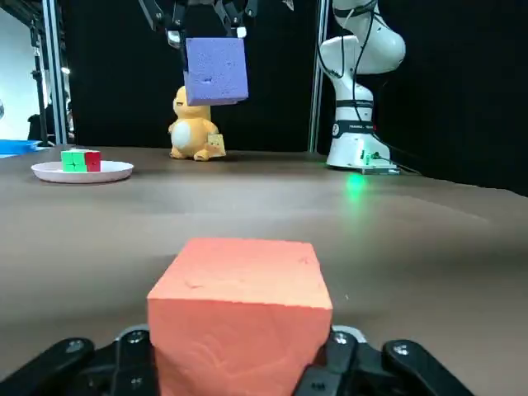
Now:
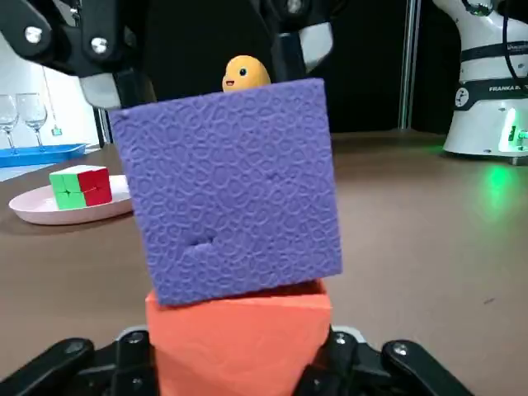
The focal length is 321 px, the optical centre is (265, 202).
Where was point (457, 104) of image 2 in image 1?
[333, 133]
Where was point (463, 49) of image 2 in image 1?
[336, 99]
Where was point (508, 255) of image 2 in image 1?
[323, 199]
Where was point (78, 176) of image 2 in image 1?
[85, 154]
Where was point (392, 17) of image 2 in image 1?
[304, 68]
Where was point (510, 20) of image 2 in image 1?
[361, 86]
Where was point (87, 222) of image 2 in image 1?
[90, 182]
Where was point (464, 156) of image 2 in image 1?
[337, 168]
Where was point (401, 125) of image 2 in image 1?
[309, 149]
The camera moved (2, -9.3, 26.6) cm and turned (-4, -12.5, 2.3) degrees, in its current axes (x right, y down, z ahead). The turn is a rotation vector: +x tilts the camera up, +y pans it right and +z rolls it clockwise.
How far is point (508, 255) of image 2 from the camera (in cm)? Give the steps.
Same point in image 1: (323, 199)
Lens distortion: small
Without the rotation = (323, 199) rotated by (4, 12.5, -2.3) degrees = (399, 172)
Shift in x = 399 − 508 = -109 px
Pixels from centre = 399 − 265 = 134 px
Depth = (focal length × move right − pixels from centre × move ahead) / shift = (321 × 2 − 134 × 26.6) / (-109) = (642 − 3564.4) / (-109) = -2922.4 / (-109) = 26.8 cm
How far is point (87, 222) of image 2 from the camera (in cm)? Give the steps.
Same point in image 1: (90, 182)
Lens distortion: small
Without the rotation = (90, 182) rotated by (4, 12.5, -2.3) degrees = (171, 167)
Shift in x = 171 − 87 = 84 px
Pixels from centre = 171 − 265 = -94 px
Depth = (focal length × move right − pixels from centre × move ahead) / shift = (321 × 2 − (-94) × 26.6) / 84 = (642 − (-2500.4)) / 84 = 3142.4 / 84 = 37.4 cm
